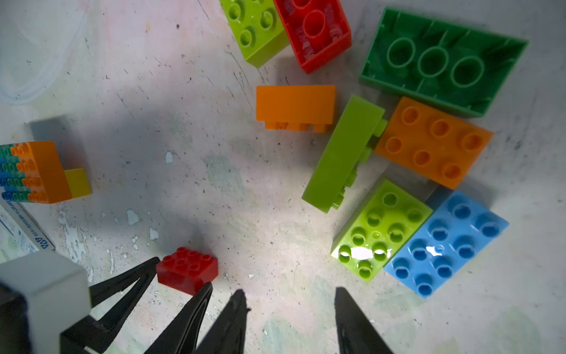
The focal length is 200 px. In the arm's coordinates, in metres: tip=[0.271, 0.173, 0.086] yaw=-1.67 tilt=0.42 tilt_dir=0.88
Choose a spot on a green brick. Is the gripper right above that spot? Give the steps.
Green brick: pixel (390, 215)
Where the gripper would land: (318, 227)
Gap right in the image ≈ 0.048 m
Gap up in the image ≈ 0.024 m
Image right, in the arm's axes = (cos(yaw), sin(yaw)) = (cos(-1.67), sin(-1.67)) = (-0.099, -0.995)
Image up, in the arm's axes = (-sin(yaw), cos(yaw)) = (0.995, -0.099)
Move = gap right · image right + gap up · image up = 0.048 · (-0.099, -0.995) + 0.024 · (0.995, -0.099) = (0.019, -0.050) m
New position = tip + move = (0.271, 0.173) + (0.019, -0.050) = (0.290, 0.123) m
Distance to move = √(0.019² + (-0.050)²) = 0.053 m
Lined up (within 0.02 m)? 0.053 ≥ 0.02, so no
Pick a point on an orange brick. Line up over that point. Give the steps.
Orange brick: pixel (433, 143)
Where the gripper would land: (318, 227)
Gap right in the image ≈ 0.064 m
Gap up in the image ≈ 0.067 m
Image right, in the arm's axes = (cos(yaw), sin(yaw)) = (cos(-1.67), sin(-1.67)) = (-0.099, -0.995)
Image up, in the arm's axes = (-sin(yaw), cos(yaw)) = (0.995, -0.099)
Move = gap right · image right + gap up · image up = 0.064 · (-0.099, -0.995) + 0.067 · (0.995, -0.099) = (0.060, -0.070) m
New position = tip + move = (0.271, 0.173) + (0.060, -0.070) = (0.331, 0.103) m
Distance to move = √(0.060² + (-0.070)²) = 0.092 m
Lined up before the move (within 0.02 m)? 0.092 ≥ 0.02, so no
